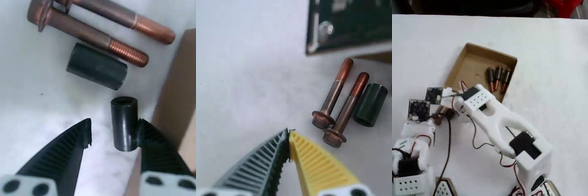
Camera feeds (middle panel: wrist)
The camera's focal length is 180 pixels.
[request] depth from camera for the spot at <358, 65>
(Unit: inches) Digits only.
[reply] 6.9
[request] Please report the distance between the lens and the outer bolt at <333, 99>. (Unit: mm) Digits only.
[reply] 161
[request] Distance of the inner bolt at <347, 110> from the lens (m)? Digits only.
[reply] 0.154
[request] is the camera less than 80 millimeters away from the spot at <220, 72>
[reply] No.
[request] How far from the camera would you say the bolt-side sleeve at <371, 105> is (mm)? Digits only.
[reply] 144
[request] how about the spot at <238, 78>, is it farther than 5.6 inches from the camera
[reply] Yes.
